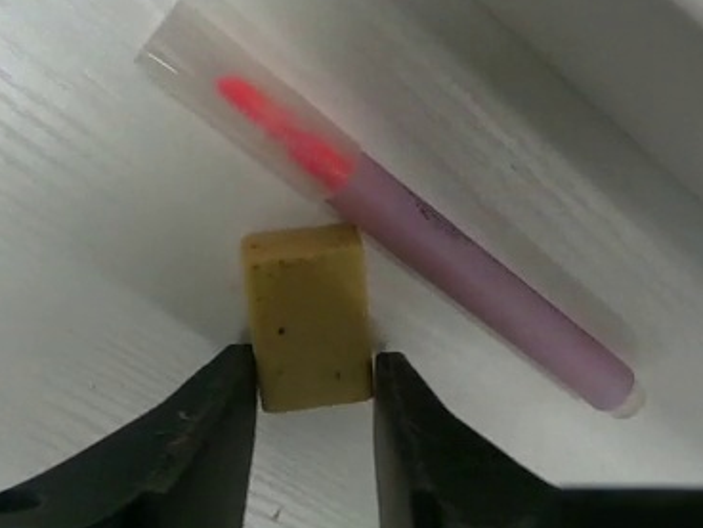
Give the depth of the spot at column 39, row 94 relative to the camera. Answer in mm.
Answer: 123
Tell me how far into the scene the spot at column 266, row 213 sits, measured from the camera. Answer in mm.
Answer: 136
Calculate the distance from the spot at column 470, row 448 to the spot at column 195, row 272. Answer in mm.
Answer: 67
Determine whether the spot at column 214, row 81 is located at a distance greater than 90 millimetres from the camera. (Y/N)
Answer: Y.
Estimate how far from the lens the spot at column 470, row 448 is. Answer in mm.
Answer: 93
